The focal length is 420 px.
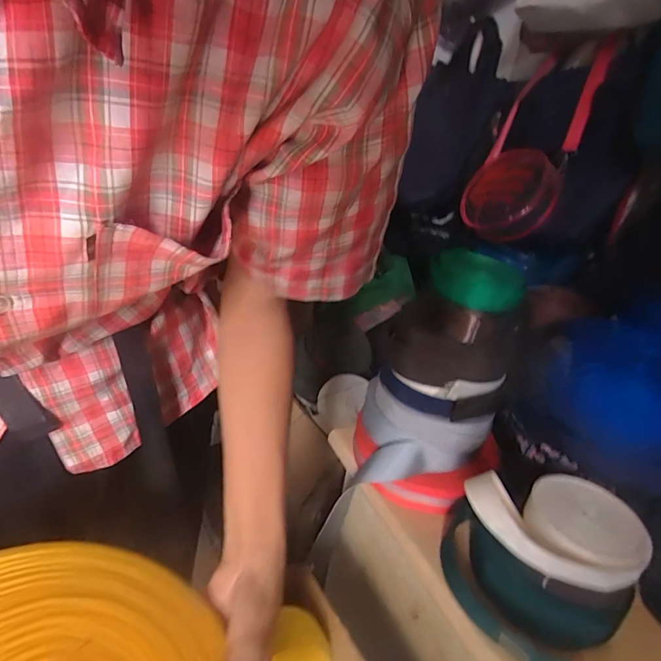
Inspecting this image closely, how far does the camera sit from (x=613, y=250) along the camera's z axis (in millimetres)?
800

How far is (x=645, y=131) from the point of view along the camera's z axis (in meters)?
0.75

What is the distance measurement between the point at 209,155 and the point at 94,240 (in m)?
0.07

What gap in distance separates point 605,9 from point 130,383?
1.02 meters

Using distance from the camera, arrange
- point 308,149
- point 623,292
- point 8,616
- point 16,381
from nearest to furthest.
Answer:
point 308,149 → point 8,616 → point 16,381 → point 623,292

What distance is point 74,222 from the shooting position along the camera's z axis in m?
0.19

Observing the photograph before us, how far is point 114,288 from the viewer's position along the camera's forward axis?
23.3 cm

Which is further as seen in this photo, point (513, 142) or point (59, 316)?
point (513, 142)

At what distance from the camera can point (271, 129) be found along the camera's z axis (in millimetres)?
198

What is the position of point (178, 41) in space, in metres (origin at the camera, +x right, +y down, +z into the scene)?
(-0.059, -0.111, 0.162)

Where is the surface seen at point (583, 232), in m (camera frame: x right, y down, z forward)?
(0.491, -0.190, 0.813)

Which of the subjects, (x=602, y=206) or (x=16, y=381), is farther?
(x=602, y=206)

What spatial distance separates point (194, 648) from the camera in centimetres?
27.7

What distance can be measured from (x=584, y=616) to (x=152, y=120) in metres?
0.45

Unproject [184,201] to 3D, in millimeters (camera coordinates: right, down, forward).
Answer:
(-75, -66, 215)

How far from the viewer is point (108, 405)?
366 millimetres

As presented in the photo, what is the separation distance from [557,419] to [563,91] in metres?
0.83

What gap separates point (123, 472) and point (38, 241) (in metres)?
0.28

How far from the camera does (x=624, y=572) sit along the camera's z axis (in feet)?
1.00

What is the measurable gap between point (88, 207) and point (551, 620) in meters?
0.44

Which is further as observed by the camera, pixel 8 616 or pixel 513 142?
pixel 513 142

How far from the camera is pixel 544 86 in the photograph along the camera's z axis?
96.9 cm

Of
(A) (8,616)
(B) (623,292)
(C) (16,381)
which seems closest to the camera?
(A) (8,616)
